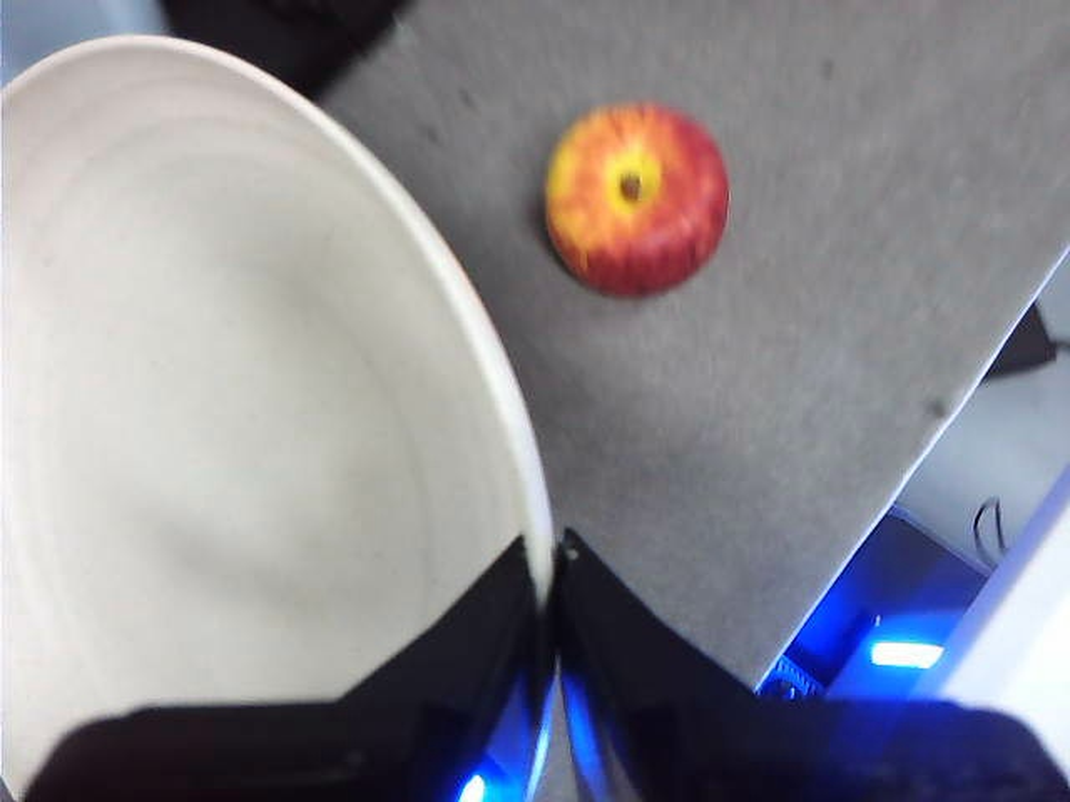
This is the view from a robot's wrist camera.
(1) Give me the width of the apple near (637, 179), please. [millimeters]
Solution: 76 mm.
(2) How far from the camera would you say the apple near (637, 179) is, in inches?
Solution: 12.1 in.
